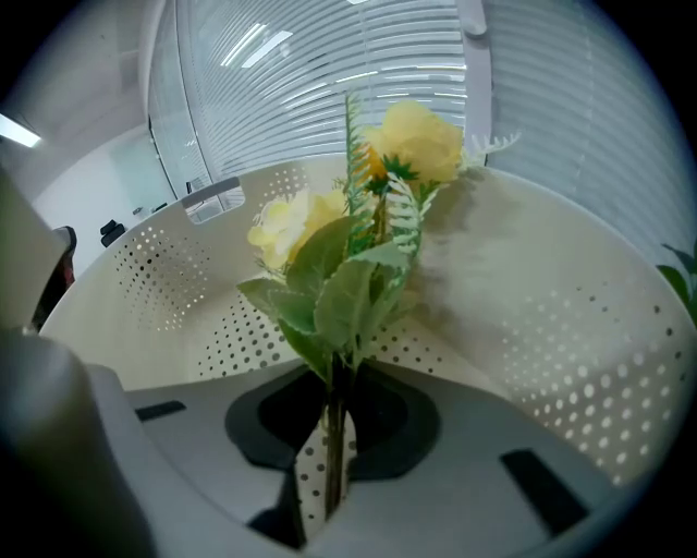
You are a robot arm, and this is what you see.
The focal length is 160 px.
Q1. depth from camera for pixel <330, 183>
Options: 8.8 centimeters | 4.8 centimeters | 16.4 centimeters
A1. 16.4 centimeters

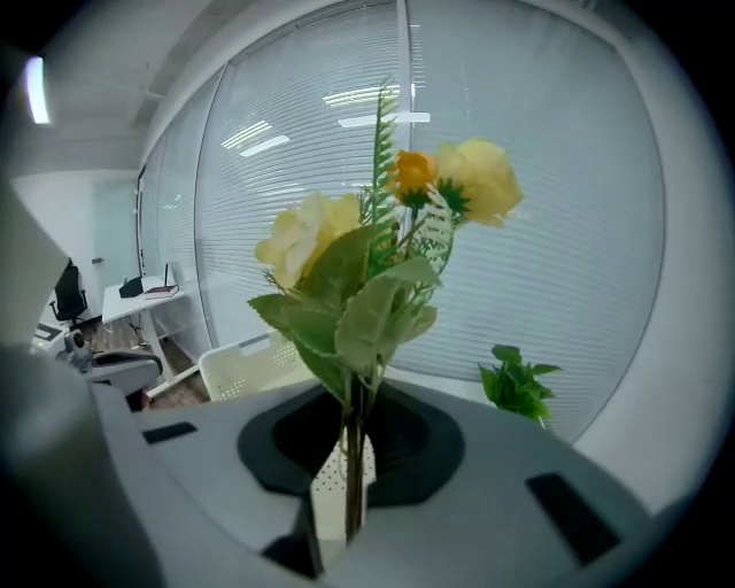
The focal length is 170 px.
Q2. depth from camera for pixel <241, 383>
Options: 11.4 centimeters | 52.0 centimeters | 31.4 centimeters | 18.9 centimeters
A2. 31.4 centimeters

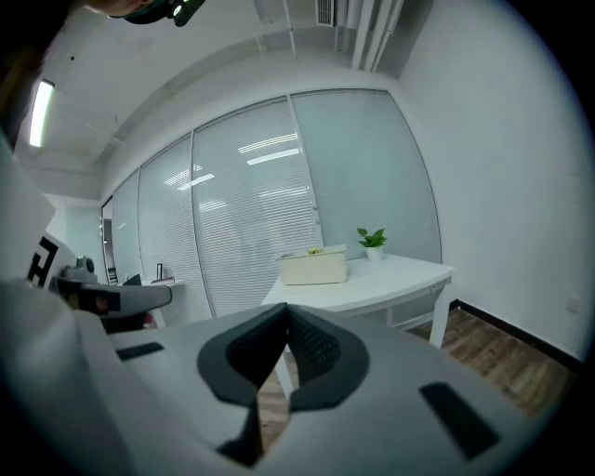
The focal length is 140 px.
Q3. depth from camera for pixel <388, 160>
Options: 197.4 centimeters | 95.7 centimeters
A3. 95.7 centimeters

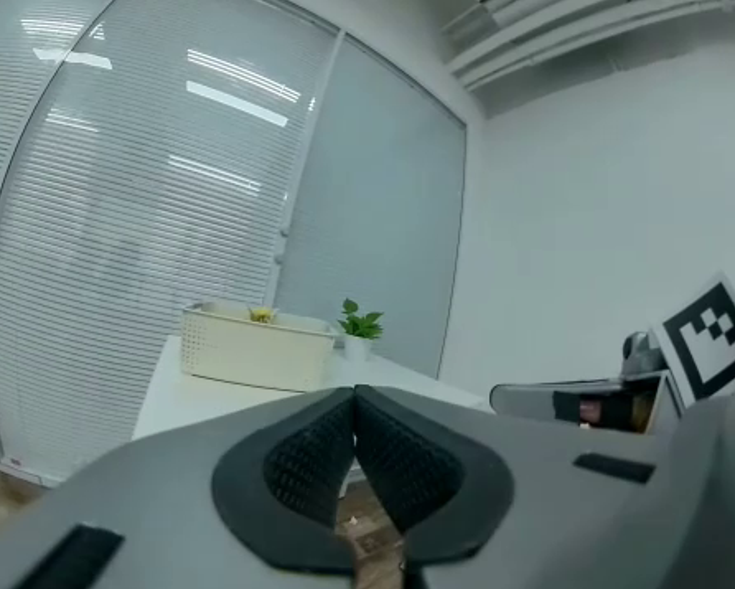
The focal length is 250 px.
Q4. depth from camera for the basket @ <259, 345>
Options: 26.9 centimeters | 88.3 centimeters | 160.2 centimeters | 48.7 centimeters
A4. 48.7 centimeters

